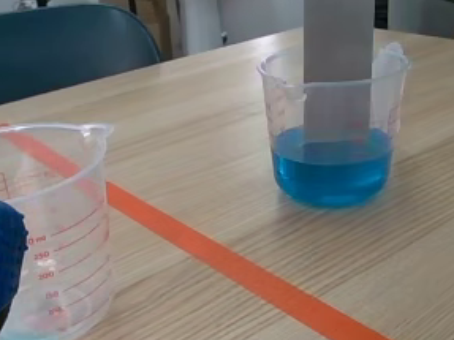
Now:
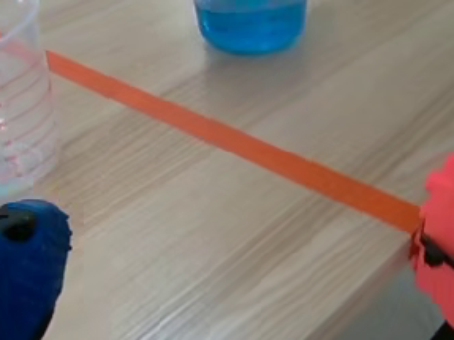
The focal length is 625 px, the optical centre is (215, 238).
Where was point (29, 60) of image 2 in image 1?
[89, 206]
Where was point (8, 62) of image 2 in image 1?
[66, 208]
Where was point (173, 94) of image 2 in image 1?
[241, 244]
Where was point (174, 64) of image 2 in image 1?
[244, 210]
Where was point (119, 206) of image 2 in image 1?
out of view
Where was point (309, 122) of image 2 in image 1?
[393, 293]
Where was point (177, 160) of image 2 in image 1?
[241, 325]
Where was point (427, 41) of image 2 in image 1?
out of view
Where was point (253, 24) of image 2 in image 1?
[334, 177]
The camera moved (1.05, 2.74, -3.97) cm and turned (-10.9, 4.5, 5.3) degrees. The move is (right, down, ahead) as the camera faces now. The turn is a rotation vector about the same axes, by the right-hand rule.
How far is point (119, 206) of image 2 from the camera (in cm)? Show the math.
In image 1: out of view, so can't triangulate
Depth by eye ≈ 31.9 cm
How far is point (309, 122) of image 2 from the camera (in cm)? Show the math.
In image 1: (393, 293)
Lens distortion: small
With the camera's turn undone = (393, 293) rotated by (10.9, -4.5, -5.3) degrees = (340, 160)
Parallax in y = 160 - 122 = 38 px
Pixels from centre = 160 - 238 = -78 px
Depth = (focal length * move down - pixels from centre * move ahead) / parallax = (625 * 2.74 - (-78) * (-3.97)) / 38 = (1712.5 - 309.66) / 38 = 1402.84 / 38 = 36.9 cm
